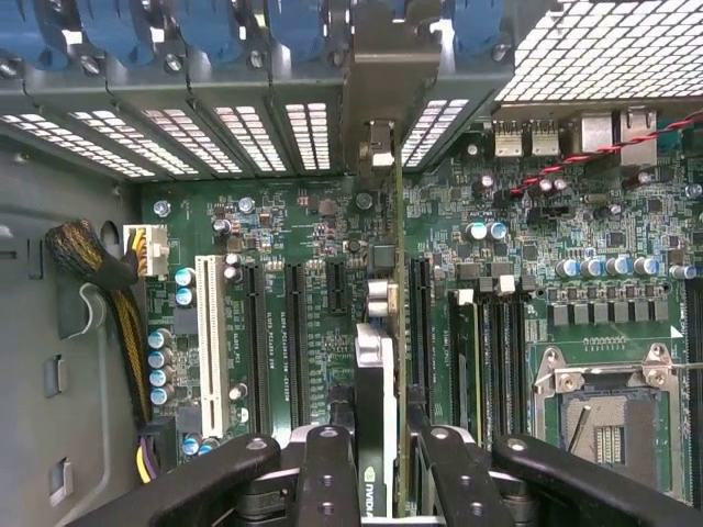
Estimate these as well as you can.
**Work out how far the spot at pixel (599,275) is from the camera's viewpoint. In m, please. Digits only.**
0.220

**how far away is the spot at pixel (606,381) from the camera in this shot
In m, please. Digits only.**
0.219

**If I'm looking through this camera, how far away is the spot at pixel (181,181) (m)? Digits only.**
0.215

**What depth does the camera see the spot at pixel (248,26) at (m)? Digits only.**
0.103

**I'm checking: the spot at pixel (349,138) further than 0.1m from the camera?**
Yes.

